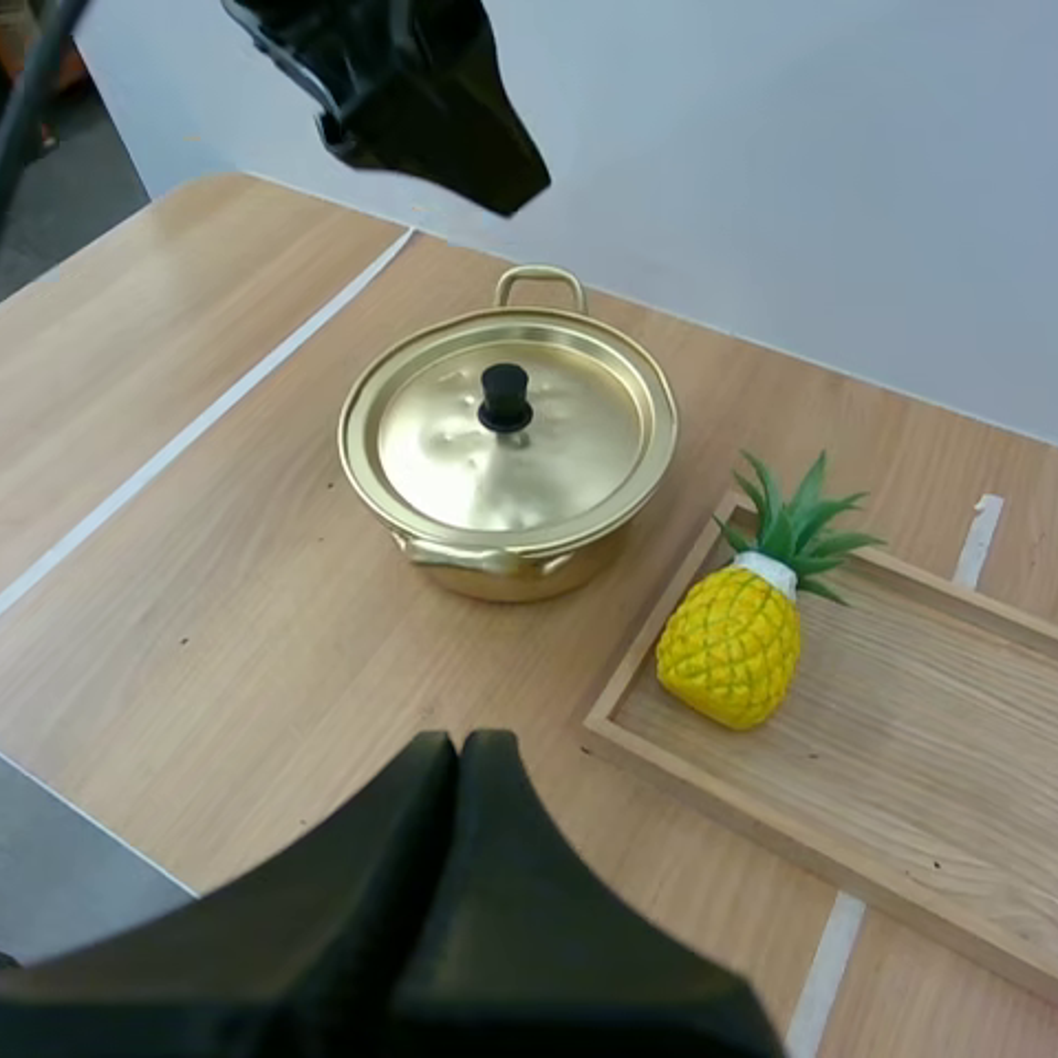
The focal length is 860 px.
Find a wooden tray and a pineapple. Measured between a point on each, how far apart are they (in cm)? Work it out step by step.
Wooden tray: at (1034, 794), depth ~ 37.5 cm
Pineapple: at (726, 651), depth ~ 36.0 cm
Difference in the image plane ~ 15.4 cm
Depth difference = 37.5 - 36.0 = 1.5 cm
Straight-line distance = sqrt(difference in the image plane**2 + depth difference**2) = sqrt(15.4**2 + 1.5**2) = 15.5 cm
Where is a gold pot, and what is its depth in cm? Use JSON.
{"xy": [505, 435], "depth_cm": 42.0}
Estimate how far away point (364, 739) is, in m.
0.41
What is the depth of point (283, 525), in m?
0.49
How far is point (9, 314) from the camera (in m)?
0.61
